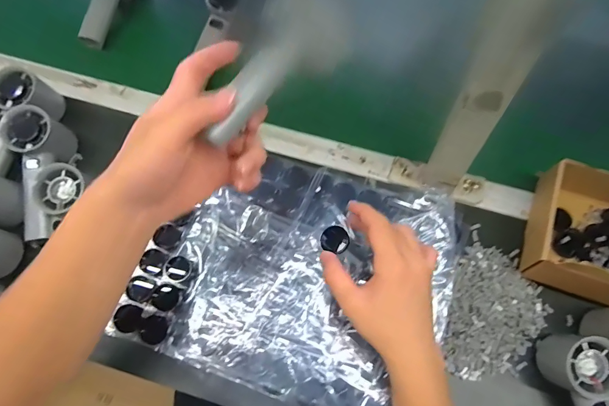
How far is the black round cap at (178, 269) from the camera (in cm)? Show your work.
Opposite edges: (165, 269), (192, 269)
True span ~ 3.0 cm
Apparent span = 192 - 165 = 27 px
Focal length ~ 370 px
Distance = focal length * true span / apparent span = 370 * 3.0 / 27 = 41.1 cm
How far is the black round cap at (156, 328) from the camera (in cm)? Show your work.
Opposite edges: (154, 314), (154, 345)
True span ~ 3.4 cm
Apparent span = 345 - 314 = 31 px
Distance = focal length * true span / apparent span = 370 * 3.4 / 31 = 40.6 cm
